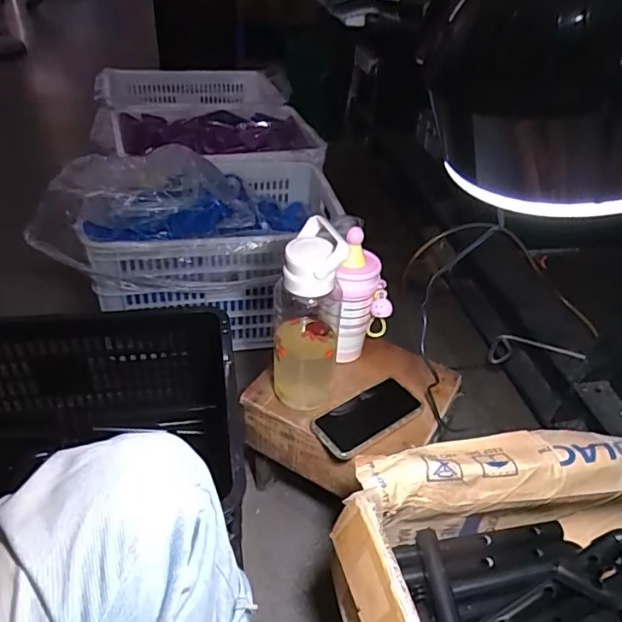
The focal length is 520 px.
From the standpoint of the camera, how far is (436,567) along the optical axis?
1.922 ft

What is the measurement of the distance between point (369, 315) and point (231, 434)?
28.5 centimetres

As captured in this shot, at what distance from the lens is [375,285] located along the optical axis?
30.14 inches

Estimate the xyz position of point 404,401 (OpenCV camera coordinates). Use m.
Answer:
(0.157, 0.151, 0.880)

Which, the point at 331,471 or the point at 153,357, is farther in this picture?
the point at 153,357

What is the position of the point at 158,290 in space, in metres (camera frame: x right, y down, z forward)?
(-0.298, -0.039, 1.023)

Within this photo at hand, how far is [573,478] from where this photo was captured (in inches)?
22.62

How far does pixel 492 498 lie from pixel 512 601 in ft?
0.356

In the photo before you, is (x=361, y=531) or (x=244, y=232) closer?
(x=361, y=531)

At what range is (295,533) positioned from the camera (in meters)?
0.883

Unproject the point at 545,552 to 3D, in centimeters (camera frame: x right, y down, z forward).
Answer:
(27.4, 28.2, 61.3)

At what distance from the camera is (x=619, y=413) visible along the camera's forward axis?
859mm

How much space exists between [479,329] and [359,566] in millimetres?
815

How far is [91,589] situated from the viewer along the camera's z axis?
390 millimetres

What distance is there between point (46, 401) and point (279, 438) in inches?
15.90

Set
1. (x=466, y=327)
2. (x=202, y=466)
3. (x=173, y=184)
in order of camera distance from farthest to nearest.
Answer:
(x=466, y=327)
(x=173, y=184)
(x=202, y=466)

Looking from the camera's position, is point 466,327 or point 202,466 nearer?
point 202,466

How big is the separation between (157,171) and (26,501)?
0.737m

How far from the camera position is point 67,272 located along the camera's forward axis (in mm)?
1412

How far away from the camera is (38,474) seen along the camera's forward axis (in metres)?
0.433

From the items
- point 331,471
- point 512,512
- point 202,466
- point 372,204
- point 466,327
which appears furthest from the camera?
point 372,204

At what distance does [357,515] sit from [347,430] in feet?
1.356

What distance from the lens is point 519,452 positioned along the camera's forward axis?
1.946 feet
